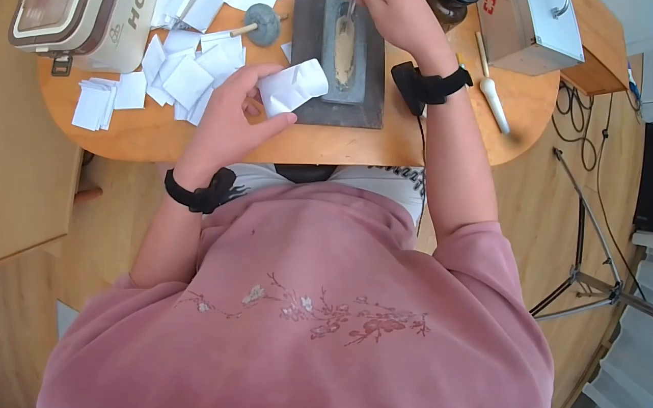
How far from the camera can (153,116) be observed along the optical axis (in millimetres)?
453

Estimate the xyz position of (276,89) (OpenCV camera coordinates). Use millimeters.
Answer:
(-60, -142, 364)

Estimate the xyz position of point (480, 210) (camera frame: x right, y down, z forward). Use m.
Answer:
(0.201, 0.012, 0.372)

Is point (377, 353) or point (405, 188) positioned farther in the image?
point (405, 188)

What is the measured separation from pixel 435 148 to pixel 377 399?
29.3 centimetres

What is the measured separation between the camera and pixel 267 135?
36.9cm

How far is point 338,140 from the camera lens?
0.49 meters

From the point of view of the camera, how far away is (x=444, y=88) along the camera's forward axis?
0.33 meters

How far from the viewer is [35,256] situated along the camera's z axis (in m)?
0.99

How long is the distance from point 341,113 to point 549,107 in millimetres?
477

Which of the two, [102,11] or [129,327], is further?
[102,11]

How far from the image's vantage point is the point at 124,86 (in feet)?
1.40

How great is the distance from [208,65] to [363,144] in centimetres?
28.1

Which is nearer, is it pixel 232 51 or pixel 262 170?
pixel 232 51

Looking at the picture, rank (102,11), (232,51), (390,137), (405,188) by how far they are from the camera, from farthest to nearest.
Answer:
1. (405,188)
2. (390,137)
3. (232,51)
4. (102,11)

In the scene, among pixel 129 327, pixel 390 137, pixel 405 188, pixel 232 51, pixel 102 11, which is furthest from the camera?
pixel 405 188

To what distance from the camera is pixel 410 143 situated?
528 mm

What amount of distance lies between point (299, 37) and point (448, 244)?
36.8 centimetres

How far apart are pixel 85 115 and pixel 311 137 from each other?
41.3cm

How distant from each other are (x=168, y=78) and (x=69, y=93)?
0.22m

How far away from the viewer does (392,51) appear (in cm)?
44.6

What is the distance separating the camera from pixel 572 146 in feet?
3.90

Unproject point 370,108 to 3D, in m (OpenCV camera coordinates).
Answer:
(0.068, -0.142, 0.452)
